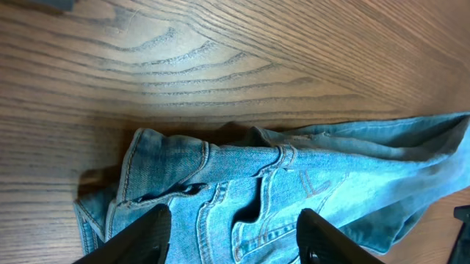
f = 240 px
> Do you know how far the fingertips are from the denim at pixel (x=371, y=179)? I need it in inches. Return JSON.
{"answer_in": 11.1}
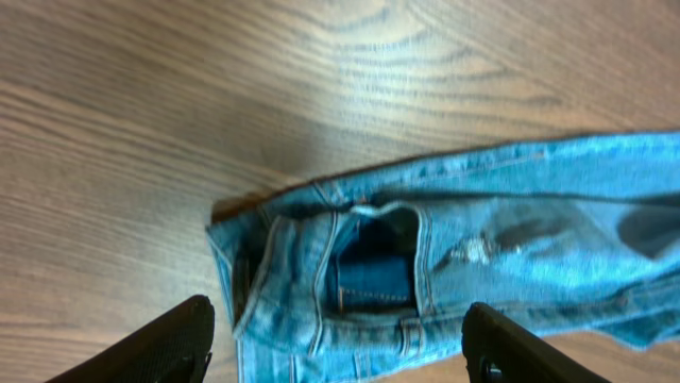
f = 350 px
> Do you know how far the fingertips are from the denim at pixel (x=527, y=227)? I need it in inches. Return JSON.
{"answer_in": 9.4}
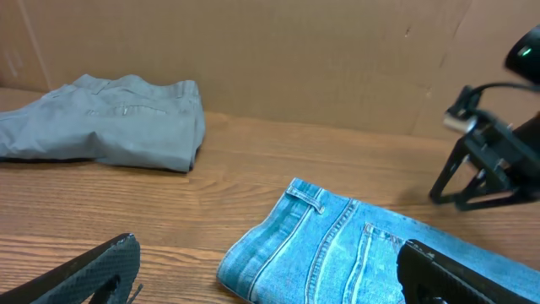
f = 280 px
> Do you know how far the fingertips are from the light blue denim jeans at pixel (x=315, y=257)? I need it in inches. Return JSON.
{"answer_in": 7.7}
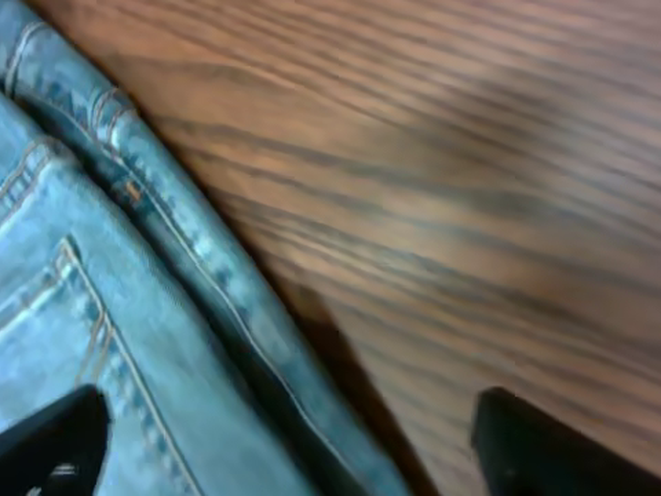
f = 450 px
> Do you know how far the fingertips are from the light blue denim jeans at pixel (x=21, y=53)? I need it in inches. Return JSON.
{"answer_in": 6.4}
